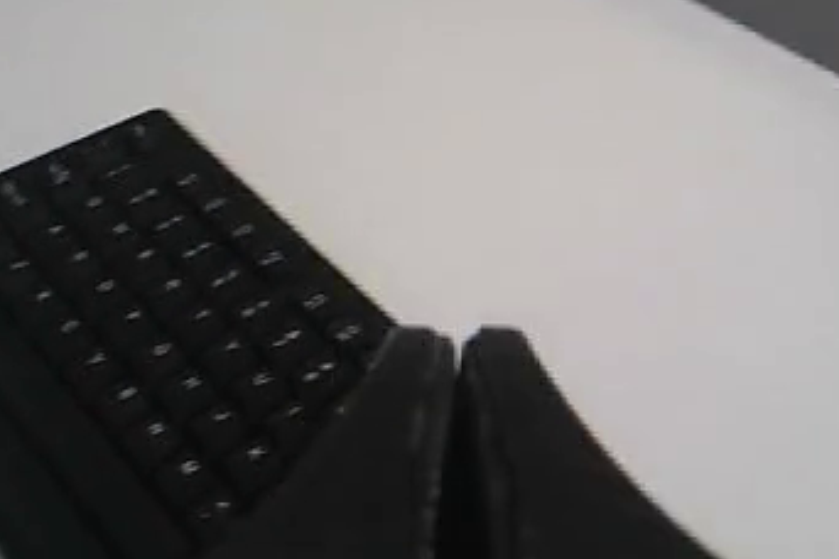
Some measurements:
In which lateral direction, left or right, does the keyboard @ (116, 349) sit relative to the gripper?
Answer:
left
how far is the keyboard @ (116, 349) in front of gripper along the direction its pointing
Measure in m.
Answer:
0.275
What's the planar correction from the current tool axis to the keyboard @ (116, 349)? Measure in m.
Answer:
0.113 left / 0.145 down
